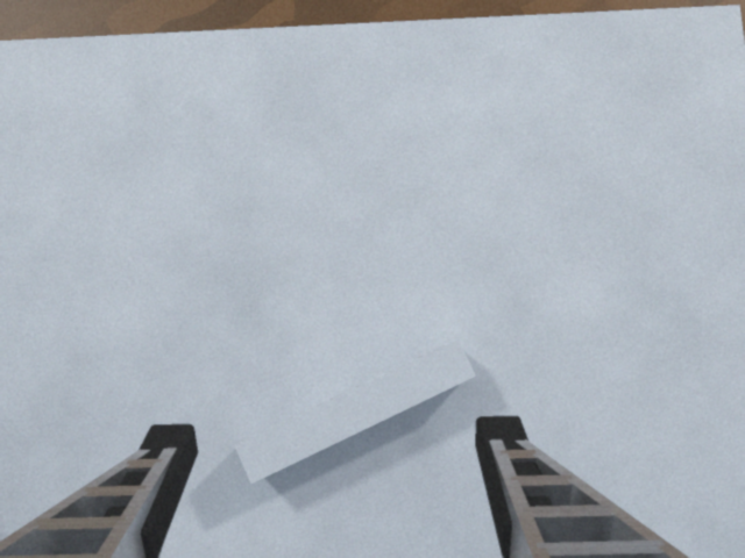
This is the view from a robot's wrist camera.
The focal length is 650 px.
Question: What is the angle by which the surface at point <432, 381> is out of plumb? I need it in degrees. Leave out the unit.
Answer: 90

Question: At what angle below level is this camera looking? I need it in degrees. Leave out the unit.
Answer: 83

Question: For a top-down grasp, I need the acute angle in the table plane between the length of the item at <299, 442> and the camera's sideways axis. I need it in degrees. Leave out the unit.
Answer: 25

